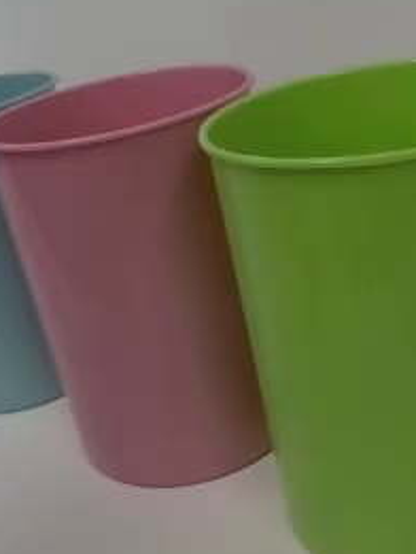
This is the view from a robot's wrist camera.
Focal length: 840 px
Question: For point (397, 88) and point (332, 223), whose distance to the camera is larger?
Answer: point (397, 88)

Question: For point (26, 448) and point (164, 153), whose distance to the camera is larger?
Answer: point (26, 448)

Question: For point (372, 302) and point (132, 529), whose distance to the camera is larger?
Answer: point (132, 529)

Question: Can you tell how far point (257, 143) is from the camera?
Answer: 0.425 m

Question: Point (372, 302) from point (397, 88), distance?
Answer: 0.160 m

